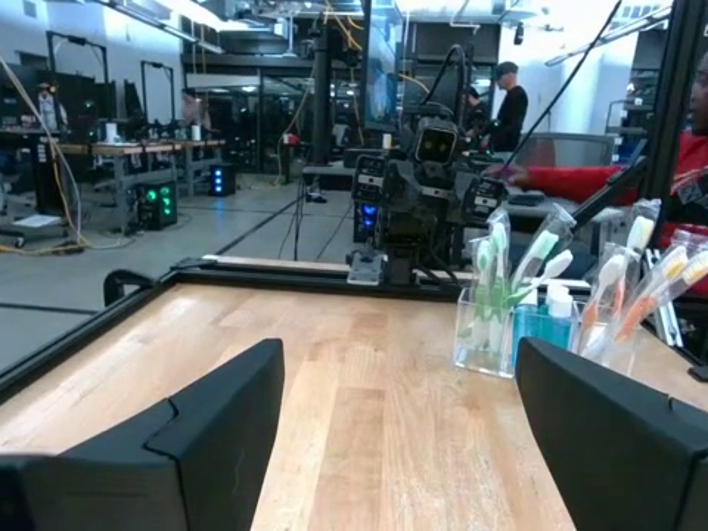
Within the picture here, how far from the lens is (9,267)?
3440mm

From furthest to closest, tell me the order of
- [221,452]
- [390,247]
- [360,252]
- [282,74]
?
1. [282,74]
2. [360,252]
3. [390,247]
4. [221,452]

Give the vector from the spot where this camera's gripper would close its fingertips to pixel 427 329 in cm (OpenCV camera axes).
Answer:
(8.9, 6.7, 54.0)

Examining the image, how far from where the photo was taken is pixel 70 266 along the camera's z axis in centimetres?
354.4

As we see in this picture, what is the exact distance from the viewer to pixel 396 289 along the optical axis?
2.496 ft

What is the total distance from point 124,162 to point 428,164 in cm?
475.3

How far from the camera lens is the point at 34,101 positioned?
4186 millimetres

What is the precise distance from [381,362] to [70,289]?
10.267 feet

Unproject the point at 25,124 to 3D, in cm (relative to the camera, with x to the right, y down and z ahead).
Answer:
(-285.6, -122.6, 412.3)

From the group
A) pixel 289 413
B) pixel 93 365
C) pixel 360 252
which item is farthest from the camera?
pixel 360 252

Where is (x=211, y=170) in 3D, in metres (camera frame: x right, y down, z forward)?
(-1.692, -1.130, 5.680)

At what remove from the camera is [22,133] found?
4010 millimetres

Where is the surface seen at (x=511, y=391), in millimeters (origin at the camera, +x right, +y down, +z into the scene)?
(166, 133, 502)

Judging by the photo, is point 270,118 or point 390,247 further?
point 270,118

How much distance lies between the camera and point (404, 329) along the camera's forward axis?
645 millimetres

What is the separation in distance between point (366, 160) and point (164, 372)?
1.110ft

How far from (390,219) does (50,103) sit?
14.962 feet

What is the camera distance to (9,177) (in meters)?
4.402

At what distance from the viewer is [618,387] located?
78 millimetres

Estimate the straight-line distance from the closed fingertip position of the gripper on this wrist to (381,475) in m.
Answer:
0.295

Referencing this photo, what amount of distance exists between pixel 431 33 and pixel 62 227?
4007 millimetres

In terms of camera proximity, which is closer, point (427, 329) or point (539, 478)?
point (539, 478)

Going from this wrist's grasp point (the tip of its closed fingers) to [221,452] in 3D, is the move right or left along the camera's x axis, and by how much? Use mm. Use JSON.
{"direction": "left", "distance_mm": 30}

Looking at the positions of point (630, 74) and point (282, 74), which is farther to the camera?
point (282, 74)

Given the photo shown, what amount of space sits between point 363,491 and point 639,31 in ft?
17.808

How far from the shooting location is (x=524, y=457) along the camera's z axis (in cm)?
39.5

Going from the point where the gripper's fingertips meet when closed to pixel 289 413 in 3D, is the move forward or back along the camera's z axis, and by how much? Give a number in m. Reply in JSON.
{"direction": "forward", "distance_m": 0.333}
